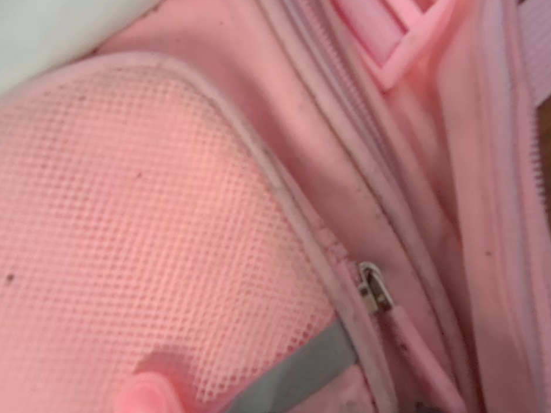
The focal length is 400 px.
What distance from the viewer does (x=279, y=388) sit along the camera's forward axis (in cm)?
9.4

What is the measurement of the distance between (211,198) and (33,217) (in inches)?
1.69

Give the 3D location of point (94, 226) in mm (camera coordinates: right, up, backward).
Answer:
(-43, -4, -100)

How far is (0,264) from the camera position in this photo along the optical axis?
0.340ft

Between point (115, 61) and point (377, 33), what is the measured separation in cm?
6.3

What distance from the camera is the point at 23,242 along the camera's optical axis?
0.103 m

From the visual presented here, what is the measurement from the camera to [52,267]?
10.2 centimetres

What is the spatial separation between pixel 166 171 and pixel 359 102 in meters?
0.049

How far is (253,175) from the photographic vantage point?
0.095 meters

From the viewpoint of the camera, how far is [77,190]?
100 mm

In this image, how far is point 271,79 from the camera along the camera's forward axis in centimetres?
9.7

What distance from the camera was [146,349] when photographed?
100mm

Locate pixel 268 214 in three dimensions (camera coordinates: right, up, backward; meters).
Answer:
(-0.001, -0.002, -0.095)

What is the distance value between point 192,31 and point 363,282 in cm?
7.1

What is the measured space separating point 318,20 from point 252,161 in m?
0.036

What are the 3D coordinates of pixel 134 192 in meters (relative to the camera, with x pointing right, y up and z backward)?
(-0.033, 0.003, -0.099)

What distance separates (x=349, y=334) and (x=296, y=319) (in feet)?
0.043

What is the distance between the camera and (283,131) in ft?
0.324
